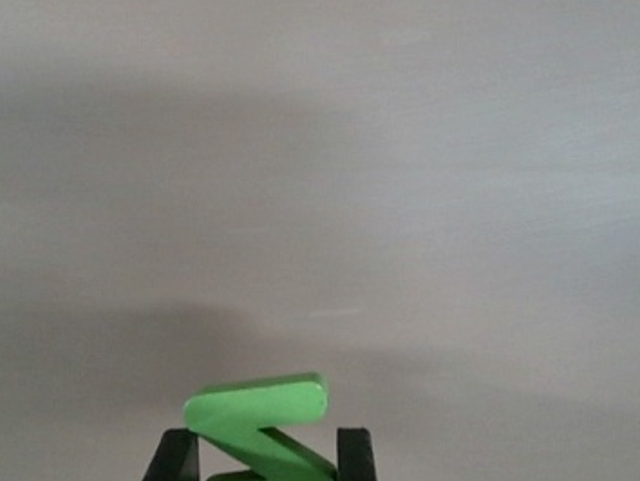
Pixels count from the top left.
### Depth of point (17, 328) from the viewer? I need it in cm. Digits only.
21.5

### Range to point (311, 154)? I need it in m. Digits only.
0.211

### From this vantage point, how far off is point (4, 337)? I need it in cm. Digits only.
21.5

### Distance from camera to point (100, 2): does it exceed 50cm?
no

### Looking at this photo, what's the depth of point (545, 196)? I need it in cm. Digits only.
21.5

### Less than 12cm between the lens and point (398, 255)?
no

